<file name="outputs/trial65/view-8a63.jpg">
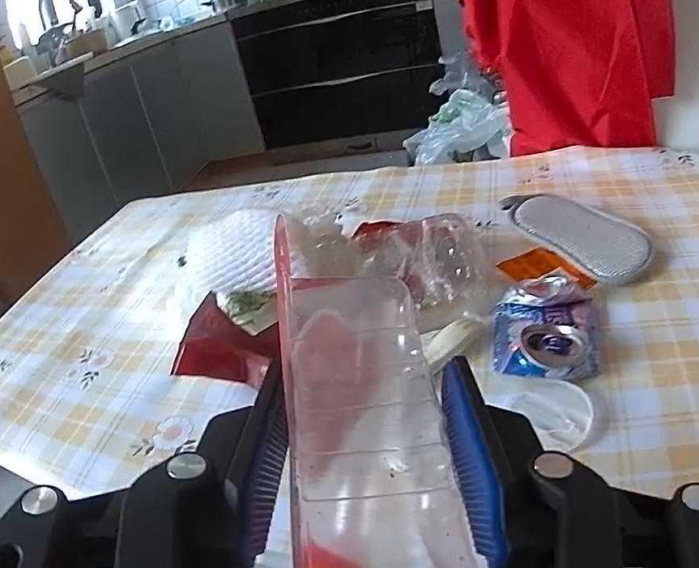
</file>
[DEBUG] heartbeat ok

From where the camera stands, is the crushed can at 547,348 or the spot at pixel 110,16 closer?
the crushed can at 547,348
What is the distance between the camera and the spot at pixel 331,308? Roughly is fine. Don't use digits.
fifteen centimetres
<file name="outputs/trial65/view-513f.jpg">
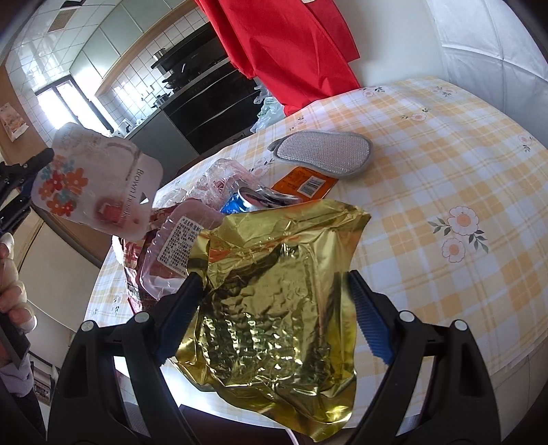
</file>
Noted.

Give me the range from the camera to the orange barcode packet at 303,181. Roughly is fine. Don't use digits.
thirty centimetres
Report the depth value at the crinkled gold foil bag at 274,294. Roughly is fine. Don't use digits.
ten centimetres
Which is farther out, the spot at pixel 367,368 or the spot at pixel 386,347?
the spot at pixel 367,368
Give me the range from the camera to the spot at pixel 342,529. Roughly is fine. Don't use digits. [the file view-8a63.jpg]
nine centimetres
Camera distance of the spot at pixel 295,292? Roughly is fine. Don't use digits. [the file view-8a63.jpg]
fifteen centimetres
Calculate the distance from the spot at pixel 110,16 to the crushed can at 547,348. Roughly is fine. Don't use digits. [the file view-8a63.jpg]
two hundred ninety-five centimetres
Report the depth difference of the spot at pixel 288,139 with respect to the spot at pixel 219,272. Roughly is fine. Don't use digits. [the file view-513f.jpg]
twenty-three centimetres
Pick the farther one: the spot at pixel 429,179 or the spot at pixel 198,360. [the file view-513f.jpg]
the spot at pixel 429,179
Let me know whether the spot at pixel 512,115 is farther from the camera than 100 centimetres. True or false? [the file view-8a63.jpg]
false
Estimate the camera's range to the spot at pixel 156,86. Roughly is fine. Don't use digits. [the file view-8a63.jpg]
one hundred ninety-eight centimetres
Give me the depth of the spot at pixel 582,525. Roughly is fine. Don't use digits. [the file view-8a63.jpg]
six centimetres
